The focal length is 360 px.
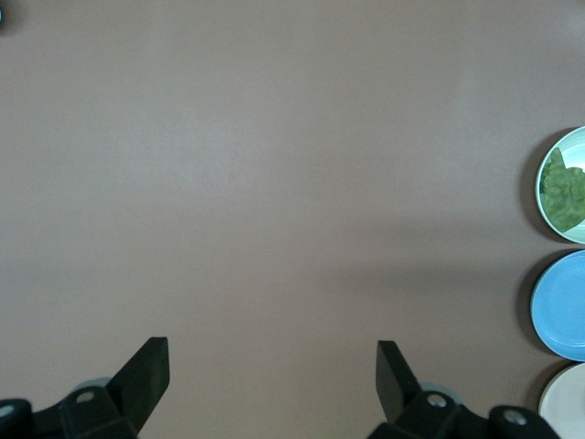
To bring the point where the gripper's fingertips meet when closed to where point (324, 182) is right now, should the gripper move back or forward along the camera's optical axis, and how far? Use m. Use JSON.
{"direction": "forward", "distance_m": 0.439}

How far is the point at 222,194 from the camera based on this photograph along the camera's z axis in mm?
607

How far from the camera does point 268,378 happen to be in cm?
63.0

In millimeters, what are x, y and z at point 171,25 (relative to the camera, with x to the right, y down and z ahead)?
(-206, -329, 583)

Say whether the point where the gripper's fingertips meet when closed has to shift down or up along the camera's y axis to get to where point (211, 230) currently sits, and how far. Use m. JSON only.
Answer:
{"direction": "up", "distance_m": 0.051}

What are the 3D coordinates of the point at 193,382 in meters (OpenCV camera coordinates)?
(-0.183, 0.286, 0.633)

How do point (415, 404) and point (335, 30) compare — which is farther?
point (335, 30)

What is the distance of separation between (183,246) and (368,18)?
0.492 metres

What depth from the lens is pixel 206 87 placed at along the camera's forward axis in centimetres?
59.1

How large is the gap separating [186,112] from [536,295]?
0.665 metres

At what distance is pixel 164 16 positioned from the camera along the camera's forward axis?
58.1 centimetres

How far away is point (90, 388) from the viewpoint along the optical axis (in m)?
0.108

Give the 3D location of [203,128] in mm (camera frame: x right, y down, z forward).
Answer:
(-155, -160, 598)

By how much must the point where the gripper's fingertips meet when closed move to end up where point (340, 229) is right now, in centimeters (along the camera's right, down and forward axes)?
(8.8, -5.3, 44.5)

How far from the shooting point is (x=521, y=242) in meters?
0.608

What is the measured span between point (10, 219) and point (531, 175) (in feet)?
2.966

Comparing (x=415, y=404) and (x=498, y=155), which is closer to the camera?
(x=415, y=404)

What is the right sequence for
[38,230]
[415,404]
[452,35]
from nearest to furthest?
1. [415,404]
2. [452,35]
3. [38,230]

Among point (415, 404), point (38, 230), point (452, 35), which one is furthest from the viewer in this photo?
point (38, 230)

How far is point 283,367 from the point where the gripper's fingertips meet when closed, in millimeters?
502

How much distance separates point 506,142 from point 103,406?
67.0cm

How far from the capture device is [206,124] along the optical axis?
0.597 metres

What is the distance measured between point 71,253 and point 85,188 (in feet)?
0.385

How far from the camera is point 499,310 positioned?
0.617 m

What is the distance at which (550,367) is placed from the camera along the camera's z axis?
62.2cm

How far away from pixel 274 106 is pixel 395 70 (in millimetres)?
209
